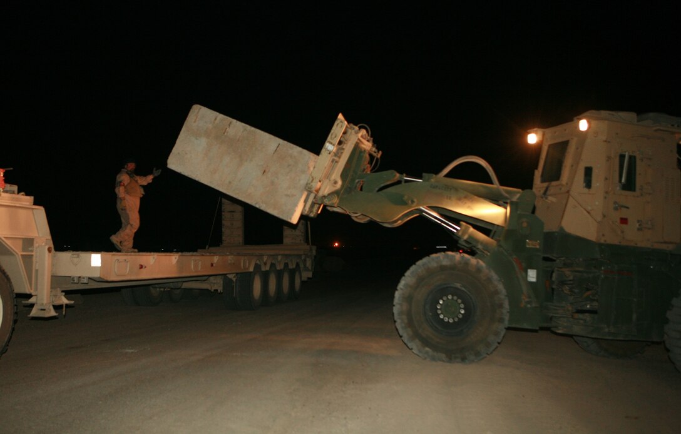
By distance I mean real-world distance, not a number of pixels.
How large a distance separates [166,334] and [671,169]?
867 centimetres

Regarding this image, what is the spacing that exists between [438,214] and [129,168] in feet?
21.0

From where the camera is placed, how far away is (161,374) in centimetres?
663

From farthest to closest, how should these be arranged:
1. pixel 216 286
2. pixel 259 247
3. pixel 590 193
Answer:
pixel 259 247 → pixel 216 286 → pixel 590 193

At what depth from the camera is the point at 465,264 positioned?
7355mm

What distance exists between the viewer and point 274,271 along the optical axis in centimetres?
1496

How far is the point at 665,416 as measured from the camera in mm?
5648

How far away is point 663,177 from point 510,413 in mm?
4684

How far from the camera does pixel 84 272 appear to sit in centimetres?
766

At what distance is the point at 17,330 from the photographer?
952cm

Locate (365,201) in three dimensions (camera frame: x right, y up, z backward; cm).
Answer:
(38, 24, -802)

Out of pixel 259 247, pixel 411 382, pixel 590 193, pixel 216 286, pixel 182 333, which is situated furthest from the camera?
pixel 259 247

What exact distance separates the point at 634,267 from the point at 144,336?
7.90m

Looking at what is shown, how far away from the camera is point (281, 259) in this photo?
51.2 ft

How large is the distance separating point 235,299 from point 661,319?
9227 mm

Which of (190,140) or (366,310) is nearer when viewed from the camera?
(190,140)

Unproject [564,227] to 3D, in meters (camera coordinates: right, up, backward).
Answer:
(3.28, -0.16, -7.76)

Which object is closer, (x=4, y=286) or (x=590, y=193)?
(x=4, y=286)

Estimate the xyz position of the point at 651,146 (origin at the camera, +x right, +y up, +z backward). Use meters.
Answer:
(4.65, 1.06, -7.91)

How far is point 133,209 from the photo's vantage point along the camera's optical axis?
1073cm

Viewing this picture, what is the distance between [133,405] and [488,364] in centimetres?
479

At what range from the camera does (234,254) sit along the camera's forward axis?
12602 millimetres
